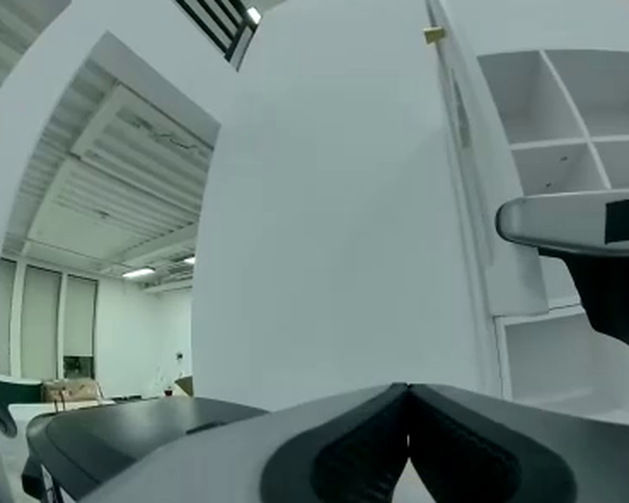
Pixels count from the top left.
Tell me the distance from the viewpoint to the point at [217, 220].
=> That's 119 cm.
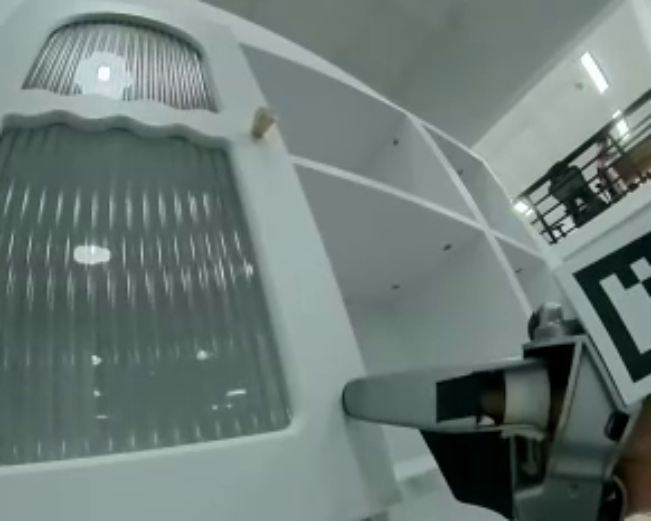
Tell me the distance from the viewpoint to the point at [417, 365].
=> That's 63 cm.
